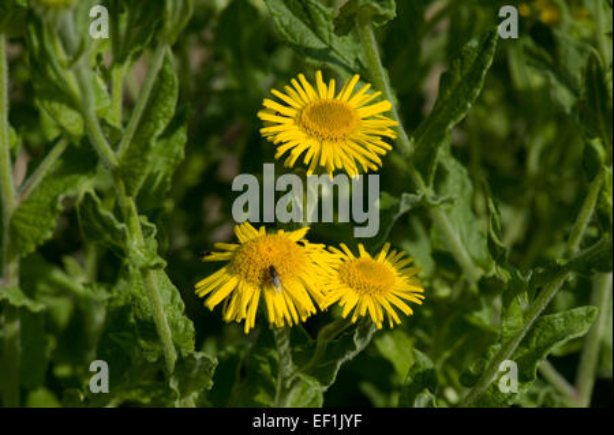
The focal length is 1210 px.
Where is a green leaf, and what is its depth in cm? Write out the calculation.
Location: (453, 100)
Edge pixels: (418, 168), (494, 30)
Size in the image = √((494 − 418)² + (168 − 30)²) = 158 px
Actual size ≈ 3.4 cm
Depth = focal length × actual size ÷ size in the image = 1210 × 3.4 ÷ 158 = 26.0 cm
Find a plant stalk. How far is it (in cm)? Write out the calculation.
Location: (408, 150)
Edge pixels: (356, 22), (471, 281)
Size in the image = √((471 − 356)² + (281 − 22)²) = 283 px
Actual size ≈ 6.3 cm
Depth = focal length × actual size ÷ size in the image = 1210 × 6.3 ÷ 283 = 26.9 cm
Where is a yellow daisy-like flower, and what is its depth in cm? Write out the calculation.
Location: (328, 126)
Edge pixels: (258, 113), (395, 137)
Size in the image = √((395 − 258)² + (137 − 113)²) = 139 px
Actual size ≈ 2.8 cm
Depth = focal length × actual size ÷ size in the image = 1210 × 2.8 ÷ 139 = 24.4 cm
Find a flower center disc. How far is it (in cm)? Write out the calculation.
Location: (269, 257)
Edge pixels: (231, 263), (306, 255)
Size in the image = √((306 − 231)² + (263 − 255)²) = 75 px
Actual size ≈ 1.5 cm
Depth = focal length × actual size ÷ size in the image = 1210 × 1.5 ÷ 75 = 24.2 cm
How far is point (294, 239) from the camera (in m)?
0.240
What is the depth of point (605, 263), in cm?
24.6
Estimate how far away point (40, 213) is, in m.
0.279
